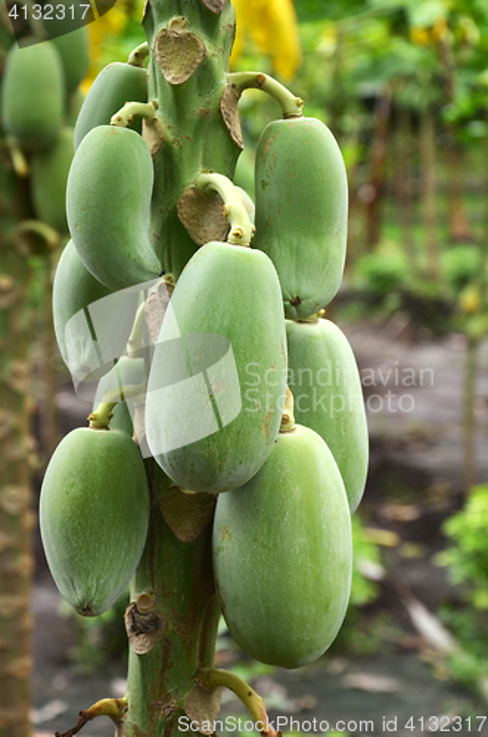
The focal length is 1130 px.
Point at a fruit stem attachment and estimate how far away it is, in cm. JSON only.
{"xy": [269, 89], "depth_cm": 98.1}
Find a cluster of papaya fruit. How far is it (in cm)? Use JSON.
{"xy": [213, 378], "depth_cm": 87.6}
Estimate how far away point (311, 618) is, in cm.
93.5
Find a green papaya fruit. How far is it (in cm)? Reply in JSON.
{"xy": [217, 372], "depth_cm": 87.6}
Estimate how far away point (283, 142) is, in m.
0.97
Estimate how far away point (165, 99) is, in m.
0.98
